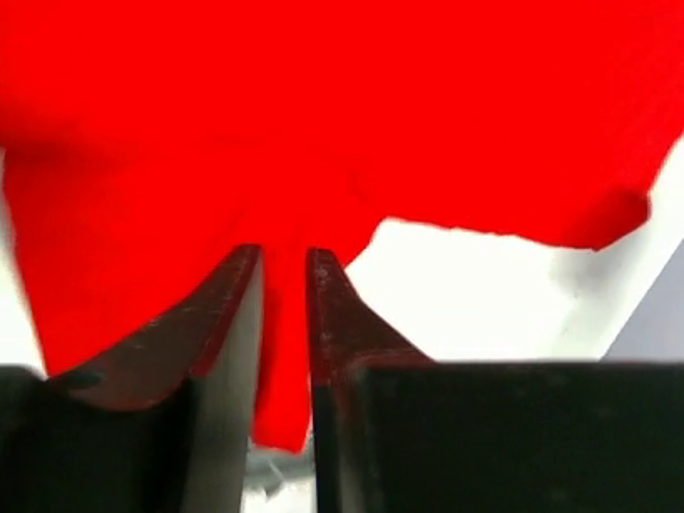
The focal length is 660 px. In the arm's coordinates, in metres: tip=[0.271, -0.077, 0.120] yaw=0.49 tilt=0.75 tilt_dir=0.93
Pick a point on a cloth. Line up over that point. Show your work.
Cloth: pixel (280, 15)
Where the gripper would land: (97, 110)
Error right in the picture ~ 0.062 m
Error up in the picture ~ 0.021 m
Picture right, in the arm's axes = (cos(yaw), sin(yaw)) = (cos(0.49), sin(0.49)) = (0.882, 0.471)
Picture up, in the arm's axes = (-sin(yaw), cos(yaw)) = (-0.471, 0.882)
Move = error right * picture right + error up * picture up = 0.062 * (0.882, 0.471) + 0.021 * (-0.471, 0.882) = (0.045, 0.048) m
Goal = tip + move = (0.271, -0.077) + (0.045, 0.048) = (0.316, -0.029) m
Length of the move = sqrt(0.045**2 + 0.048**2) = 0.066 m
Already lined up (within 0.02 m)? 0.066 >= 0.02, so no
